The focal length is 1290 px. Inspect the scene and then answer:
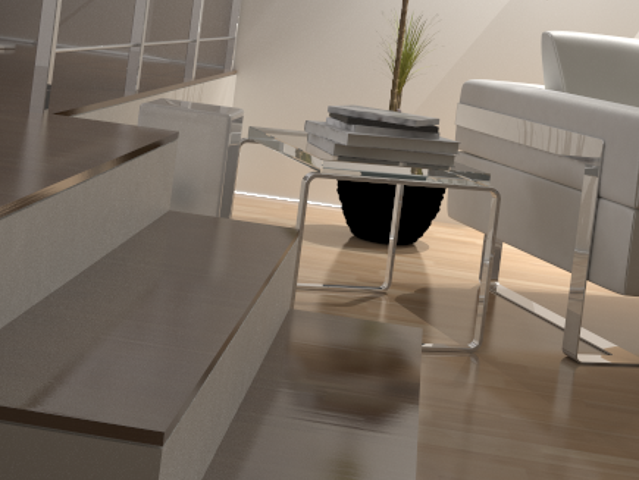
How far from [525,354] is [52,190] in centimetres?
160

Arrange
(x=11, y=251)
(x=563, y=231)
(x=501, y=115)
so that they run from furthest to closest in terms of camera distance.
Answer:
(x=501, y=115) → (x=563, y=231) → (x=11, y=251)

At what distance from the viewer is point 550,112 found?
310cm

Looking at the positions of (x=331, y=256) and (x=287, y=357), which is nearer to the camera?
(x=287, y=357)

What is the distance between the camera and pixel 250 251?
216 centimetres

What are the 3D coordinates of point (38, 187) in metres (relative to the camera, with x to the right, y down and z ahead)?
(-0.35, -0.07, 1.61)

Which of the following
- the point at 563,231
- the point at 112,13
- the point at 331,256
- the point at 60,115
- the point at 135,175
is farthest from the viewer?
the point at 112,13

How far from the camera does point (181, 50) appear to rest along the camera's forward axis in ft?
15.4

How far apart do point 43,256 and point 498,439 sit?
1028 millimetres

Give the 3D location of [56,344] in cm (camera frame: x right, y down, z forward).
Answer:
(-30, 12, 149)

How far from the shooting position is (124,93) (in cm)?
311

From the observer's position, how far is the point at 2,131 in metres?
2.10

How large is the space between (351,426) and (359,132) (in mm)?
1113

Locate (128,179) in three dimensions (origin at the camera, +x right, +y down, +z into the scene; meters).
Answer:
(-0.31, -0.10, 2.07)

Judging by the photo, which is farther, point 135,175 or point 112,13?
point 112,13

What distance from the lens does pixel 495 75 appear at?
4.62 meters

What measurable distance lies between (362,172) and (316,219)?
5.50ft

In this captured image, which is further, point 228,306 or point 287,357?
point 287,357

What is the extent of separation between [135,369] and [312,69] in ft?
10.9

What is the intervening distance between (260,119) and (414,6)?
0.70m

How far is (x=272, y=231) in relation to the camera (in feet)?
7.81

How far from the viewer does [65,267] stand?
1769 mm

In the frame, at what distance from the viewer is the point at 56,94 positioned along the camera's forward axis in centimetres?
285
